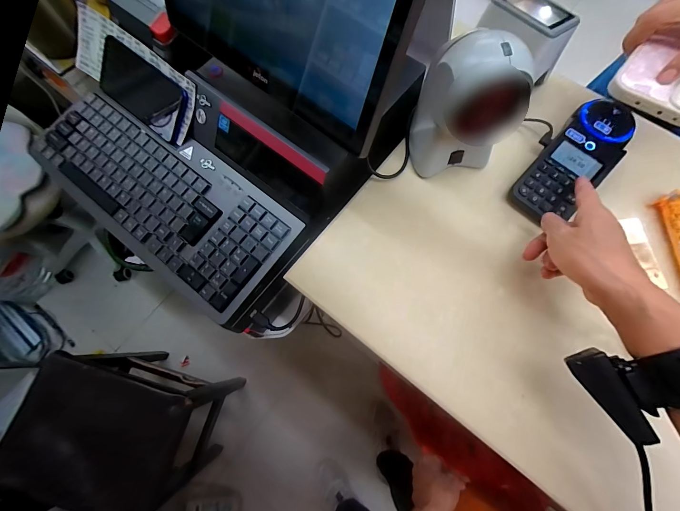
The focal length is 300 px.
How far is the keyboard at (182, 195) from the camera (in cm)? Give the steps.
Edges: (64, 113), (263, 277)
Real span across the line of sight ~ 34.2 cm
Span in pixels = sqrt((263 - 64)**2 + (277 - 113)**2) = 258 px
Depth = focal length * real span / span in pixels = 300 * 34.2 / 258 = 39.8 cm
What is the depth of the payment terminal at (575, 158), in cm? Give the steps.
Edges: (624, 105), (528, 218)
Real span across the line of sight ~ 18.9 cm
Span in pixels = sqrt((624 - 528)**2 + (218 - 105)**2) = 148 px
Depth = focal length * real span / span in pixels = 300 * 18.9 / 148 = 38.3 cm
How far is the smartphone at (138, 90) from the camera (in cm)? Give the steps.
Edges: (106, 36), (176, 145)
Real span across the line of sight ~ 17.7 cm
Span in pixels = sqrt((176 - 106)**2 + (145 - 36)**2) = 130 px
Depth = focal length * real span / span in pixels = 300 * 17.7 / 130 = 40.8 cm
